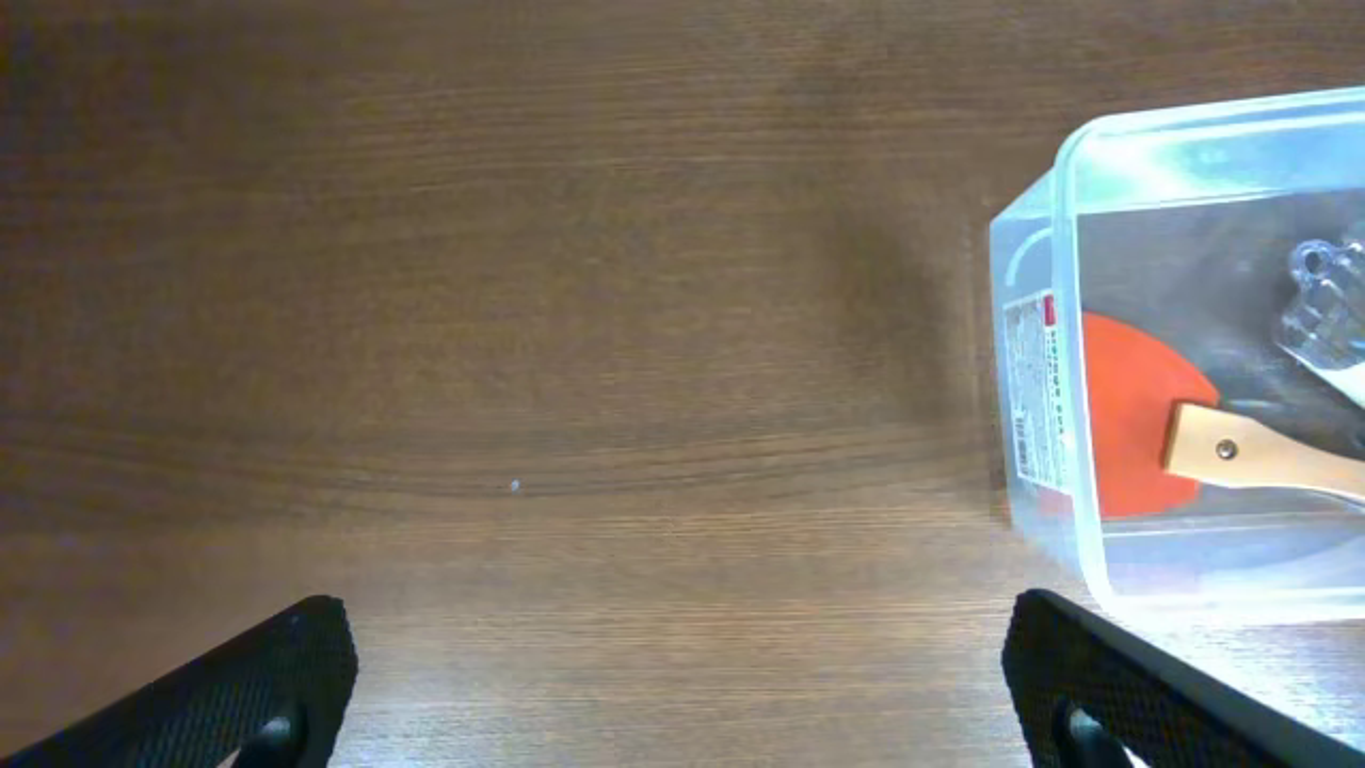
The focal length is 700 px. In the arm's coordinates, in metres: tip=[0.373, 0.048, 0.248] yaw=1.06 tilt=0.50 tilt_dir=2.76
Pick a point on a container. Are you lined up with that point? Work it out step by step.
Container: at (1033, 385)
Where the gripper would land: (716, 471)
Offset right in the picture ≈ 0.134 m
Offset up in the picture ≈ 0.044 m
Picture right, in the arm's axes = (cos(yaw), sin(yaw)) = (cos(1.06), sin(1.06)) = (0.489, 0.872)
Picture up, in the arm's axes = (-sin(yaw), cos(yaw)) = (-0.872, 0.489)
Move = offset right × picture right + offset up × picture up = 0.134 × (0.489, 0.872) + 0.044 × (-0.872, 0.489) = (0.027, 0.138) m
New position = tip + move = (0.373, 0.048) + (0.027, 0.138) = (0.400, 0.186) m
Distance to move = √(0.027² + 0.138²) = 0.141 m
Lined up (within 0.02 m)? 0.141 ≥ 0.02, so no
